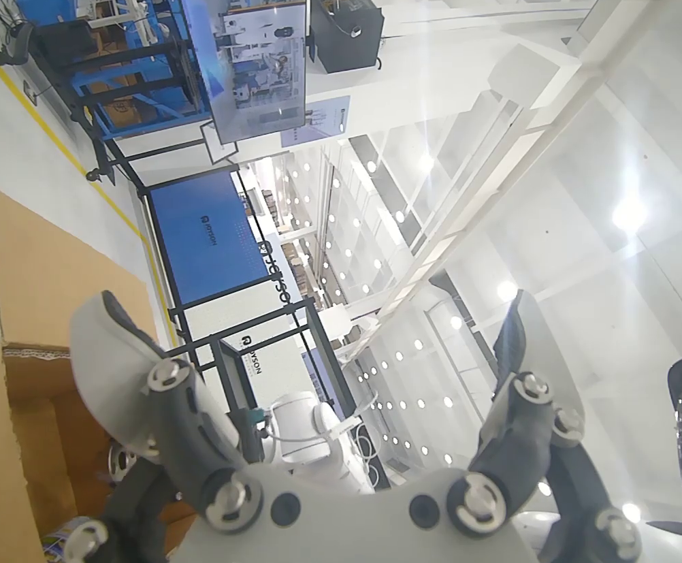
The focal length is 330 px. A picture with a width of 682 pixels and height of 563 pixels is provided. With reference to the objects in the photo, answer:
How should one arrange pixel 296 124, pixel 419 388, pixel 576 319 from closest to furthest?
pixel 296 124 → pixel 576 319 → pixel 419 388

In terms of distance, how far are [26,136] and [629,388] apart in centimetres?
648.6

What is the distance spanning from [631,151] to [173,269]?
553.8 centimetres

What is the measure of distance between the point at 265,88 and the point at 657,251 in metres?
4.81

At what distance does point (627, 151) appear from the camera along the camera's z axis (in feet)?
12.16

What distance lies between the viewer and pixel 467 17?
10.771 feet

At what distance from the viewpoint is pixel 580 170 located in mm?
4195

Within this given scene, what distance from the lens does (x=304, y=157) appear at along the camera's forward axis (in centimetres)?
576.8

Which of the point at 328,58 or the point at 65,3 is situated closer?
the point at 65,3

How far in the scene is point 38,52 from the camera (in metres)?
1.89

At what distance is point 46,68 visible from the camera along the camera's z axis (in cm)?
199.4

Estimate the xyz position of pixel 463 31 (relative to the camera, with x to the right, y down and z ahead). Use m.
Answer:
(1.354, -2.781, 3.426)

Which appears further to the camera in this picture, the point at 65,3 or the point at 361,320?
the point at 361,320

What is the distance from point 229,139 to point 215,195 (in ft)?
3.50

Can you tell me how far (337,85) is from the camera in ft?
10.96

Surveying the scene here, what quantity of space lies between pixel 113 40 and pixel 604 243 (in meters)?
5.66

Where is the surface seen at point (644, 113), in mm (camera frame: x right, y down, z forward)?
(3597, -1997, 3448)

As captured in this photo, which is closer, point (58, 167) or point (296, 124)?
point (58, 167)

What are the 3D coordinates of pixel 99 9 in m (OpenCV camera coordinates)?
(-1.888, -2.114, 2.393)

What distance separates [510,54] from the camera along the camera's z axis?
3.73 m

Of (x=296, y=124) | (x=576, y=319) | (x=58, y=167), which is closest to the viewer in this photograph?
(x=58, y=167)

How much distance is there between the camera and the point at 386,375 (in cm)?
643.1

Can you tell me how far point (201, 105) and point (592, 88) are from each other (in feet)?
15.58
